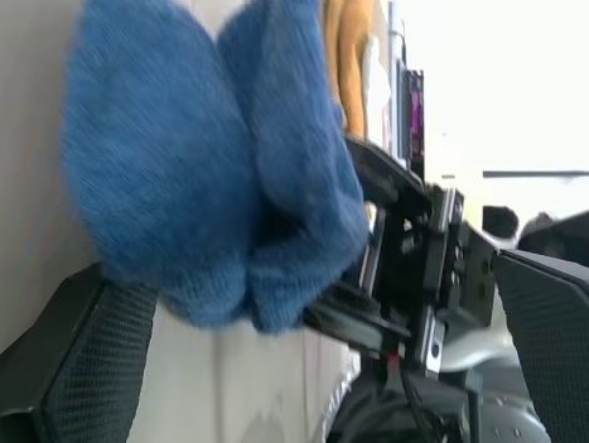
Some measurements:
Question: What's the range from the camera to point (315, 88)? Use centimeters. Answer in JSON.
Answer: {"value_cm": 8.3}

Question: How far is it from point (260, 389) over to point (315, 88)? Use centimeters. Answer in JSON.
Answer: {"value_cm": 14.3}

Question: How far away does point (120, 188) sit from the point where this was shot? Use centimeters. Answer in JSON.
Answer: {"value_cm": 7.3}

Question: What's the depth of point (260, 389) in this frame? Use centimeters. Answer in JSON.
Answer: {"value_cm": 19.4}

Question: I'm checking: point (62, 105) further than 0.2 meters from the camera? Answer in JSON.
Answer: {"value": false}

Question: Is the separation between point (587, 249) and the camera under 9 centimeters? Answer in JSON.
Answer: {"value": false}

